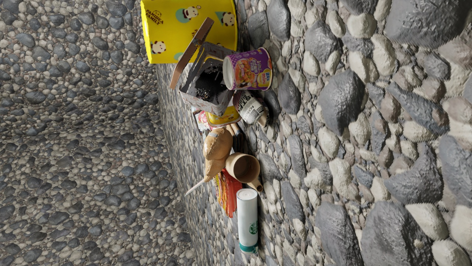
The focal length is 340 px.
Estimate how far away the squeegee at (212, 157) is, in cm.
128.2
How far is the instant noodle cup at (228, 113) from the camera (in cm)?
103.3
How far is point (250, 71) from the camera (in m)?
0.80
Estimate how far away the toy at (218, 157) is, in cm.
110.9
